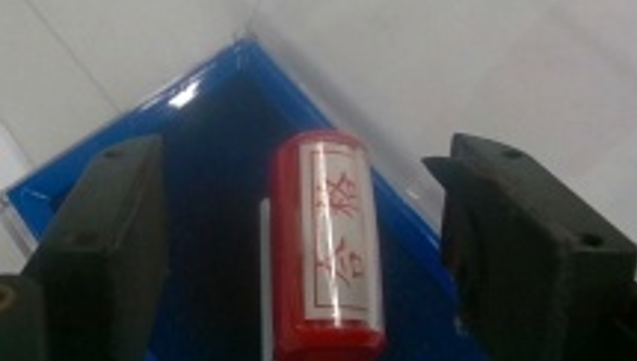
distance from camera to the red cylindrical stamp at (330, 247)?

roughly 5.3 inches

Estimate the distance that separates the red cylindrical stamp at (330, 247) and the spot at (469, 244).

roughly 1.6 inches

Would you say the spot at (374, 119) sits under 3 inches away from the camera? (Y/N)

N

